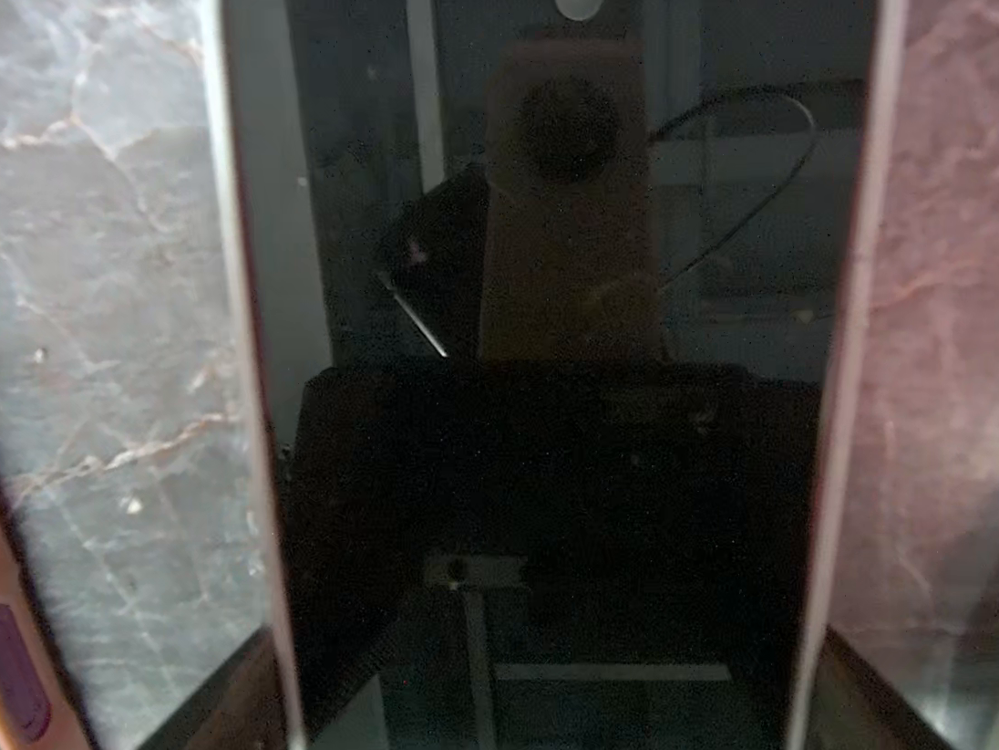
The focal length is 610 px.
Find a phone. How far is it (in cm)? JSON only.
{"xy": [448, 32], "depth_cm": 7.1}
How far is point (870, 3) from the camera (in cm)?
7.1
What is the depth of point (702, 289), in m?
0.077
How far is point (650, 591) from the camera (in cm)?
8.5
